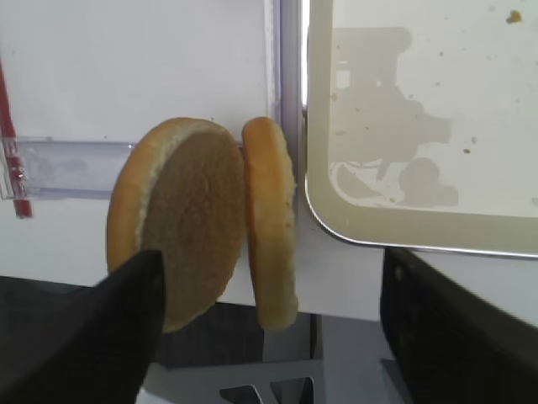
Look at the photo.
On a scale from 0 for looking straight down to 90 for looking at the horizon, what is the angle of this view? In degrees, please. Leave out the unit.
24
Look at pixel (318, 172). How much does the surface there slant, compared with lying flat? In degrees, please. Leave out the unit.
25
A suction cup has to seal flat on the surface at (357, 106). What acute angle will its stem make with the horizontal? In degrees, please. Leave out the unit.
90
